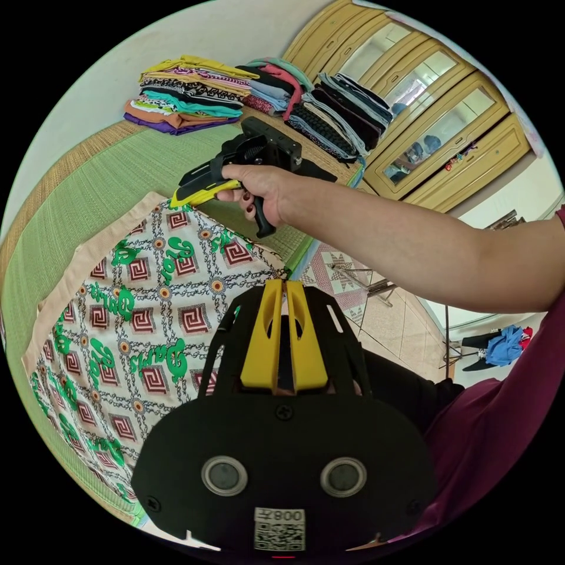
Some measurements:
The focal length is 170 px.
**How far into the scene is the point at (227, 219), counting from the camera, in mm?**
Looks like 283 mm.

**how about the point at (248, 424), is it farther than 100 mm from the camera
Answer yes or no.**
no

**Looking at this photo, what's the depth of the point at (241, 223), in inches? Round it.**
That's 11 in.

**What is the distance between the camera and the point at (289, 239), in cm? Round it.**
It's 32 cm away.

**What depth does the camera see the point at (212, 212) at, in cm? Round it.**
Estimated at 28 cm.

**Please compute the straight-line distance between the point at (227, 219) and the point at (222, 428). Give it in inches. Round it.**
Roughly 12 in in a straight line.

